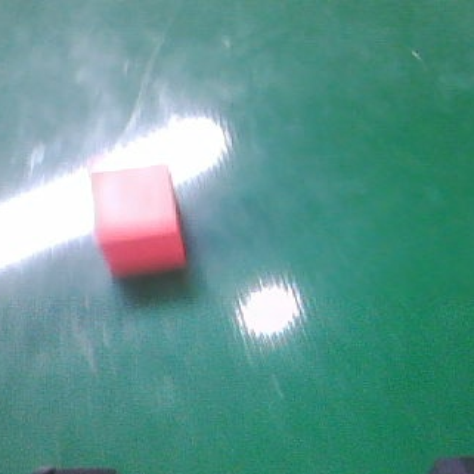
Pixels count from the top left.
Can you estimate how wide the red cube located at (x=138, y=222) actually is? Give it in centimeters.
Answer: Looks like 3.7 cm.
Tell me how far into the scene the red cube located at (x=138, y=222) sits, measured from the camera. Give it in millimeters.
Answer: I'd estimate 318 mm.
